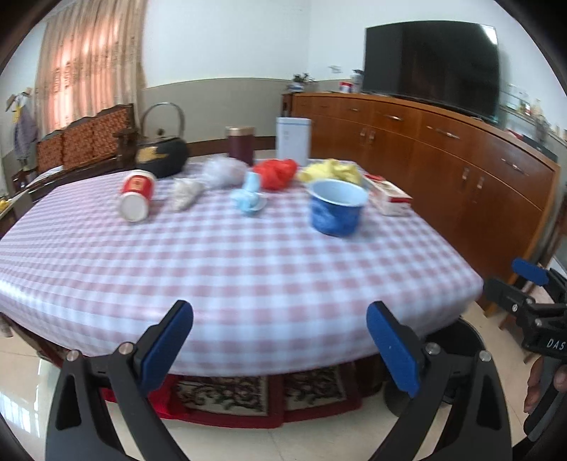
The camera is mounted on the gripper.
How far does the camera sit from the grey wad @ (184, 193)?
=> 0.325 m
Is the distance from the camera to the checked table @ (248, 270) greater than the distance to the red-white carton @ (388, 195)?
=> Nope
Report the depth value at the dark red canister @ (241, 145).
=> 0.480 m
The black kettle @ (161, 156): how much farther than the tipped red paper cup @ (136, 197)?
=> 0.144 m
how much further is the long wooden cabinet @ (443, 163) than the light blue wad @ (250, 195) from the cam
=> 0.457 m
